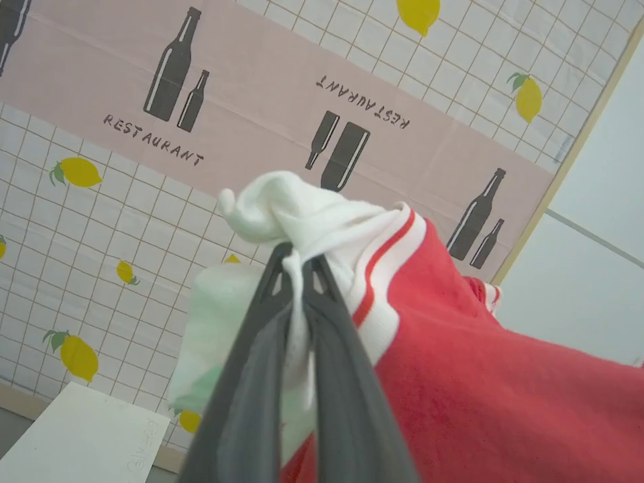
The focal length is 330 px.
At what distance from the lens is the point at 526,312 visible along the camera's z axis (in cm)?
88.7

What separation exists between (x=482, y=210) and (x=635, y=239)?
0.499 metres

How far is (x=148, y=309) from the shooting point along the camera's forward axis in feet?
1.969

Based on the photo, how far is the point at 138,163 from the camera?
0.529 metres

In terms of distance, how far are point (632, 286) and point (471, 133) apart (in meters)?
0.671

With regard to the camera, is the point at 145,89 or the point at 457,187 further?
the point at 457,187

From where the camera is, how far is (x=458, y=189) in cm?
63.5

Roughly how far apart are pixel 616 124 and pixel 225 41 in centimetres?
82.5

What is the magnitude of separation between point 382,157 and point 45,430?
0.766 metres

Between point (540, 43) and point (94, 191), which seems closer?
point (94, 191)

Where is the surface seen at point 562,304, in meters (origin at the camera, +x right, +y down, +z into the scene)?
(0.609, 0.161, 0.895)

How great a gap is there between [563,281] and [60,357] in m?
1.167

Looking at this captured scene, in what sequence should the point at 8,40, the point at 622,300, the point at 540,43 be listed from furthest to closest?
the point at 622,300 > the point at 540,43 > the point at 8,40

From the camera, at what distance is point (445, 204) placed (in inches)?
25.08

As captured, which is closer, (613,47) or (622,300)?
(613,47)

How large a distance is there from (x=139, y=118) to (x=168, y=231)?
0.199 meters

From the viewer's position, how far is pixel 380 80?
0.569 metres

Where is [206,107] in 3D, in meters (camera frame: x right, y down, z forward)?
(-0.194, -0.227, 0.525)

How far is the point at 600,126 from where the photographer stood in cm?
73.0

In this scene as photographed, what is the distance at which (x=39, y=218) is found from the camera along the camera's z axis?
0.526 meters

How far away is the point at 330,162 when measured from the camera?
22.94 inches

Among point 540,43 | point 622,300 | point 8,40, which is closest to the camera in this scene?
point 8,40

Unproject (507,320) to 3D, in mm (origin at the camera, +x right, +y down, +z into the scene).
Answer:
(461, 196, 876)
